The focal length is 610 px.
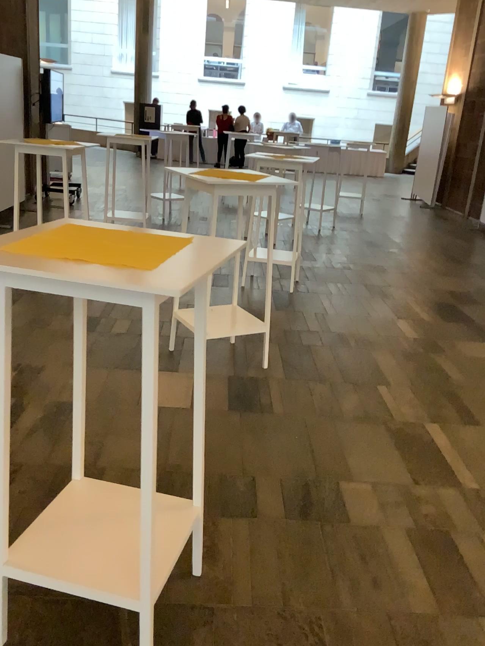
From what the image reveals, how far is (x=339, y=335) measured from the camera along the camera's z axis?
14.7ft

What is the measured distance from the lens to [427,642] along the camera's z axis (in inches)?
75.4

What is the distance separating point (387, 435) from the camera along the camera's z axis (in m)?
3.17

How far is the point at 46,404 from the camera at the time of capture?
3.20m

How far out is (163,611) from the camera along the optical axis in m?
1.95

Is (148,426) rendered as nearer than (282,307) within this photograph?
Yes

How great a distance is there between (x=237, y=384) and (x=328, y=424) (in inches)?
24.3

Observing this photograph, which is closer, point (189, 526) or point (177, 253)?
point (177, 253)

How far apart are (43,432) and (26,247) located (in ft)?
5.40

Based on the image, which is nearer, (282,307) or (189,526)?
(189,526)

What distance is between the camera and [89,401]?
10.2 ft

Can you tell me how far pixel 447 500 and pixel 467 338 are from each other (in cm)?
224

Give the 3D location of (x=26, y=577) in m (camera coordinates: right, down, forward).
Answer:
(-0.60, 0.71, 1.70)

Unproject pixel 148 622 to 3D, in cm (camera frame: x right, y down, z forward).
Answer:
(-25, 80, 162)

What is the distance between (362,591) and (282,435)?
106 cm

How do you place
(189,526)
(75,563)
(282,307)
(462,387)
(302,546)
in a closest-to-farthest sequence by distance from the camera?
1. (75,563)
2. (189,526)
3. (302,546)
4. (462,387)
5. (282,307)

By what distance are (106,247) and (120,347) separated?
2581 mm

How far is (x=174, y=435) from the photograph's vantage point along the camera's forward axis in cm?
291

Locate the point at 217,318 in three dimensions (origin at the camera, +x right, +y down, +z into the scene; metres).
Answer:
(-0.16, -0.03, 3.87)

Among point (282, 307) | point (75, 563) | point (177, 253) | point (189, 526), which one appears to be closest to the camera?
point (177, 253)

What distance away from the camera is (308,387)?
3644 millimetres

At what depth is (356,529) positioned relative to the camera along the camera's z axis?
2.43 m

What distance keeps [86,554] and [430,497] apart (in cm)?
157
